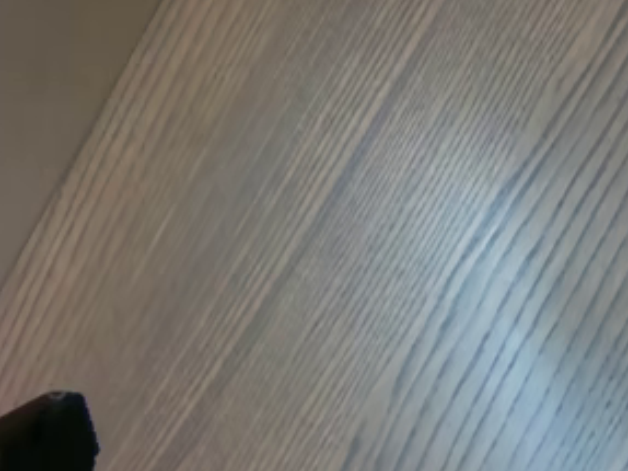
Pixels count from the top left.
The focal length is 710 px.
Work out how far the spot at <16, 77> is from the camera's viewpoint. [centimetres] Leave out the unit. 41.4
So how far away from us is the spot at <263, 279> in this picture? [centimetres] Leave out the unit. 43.1
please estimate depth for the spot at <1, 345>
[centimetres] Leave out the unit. 50.5
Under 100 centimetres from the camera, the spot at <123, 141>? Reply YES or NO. YES
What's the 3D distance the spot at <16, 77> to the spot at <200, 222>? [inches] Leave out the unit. 5.1
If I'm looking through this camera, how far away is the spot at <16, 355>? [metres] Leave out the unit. 0.500
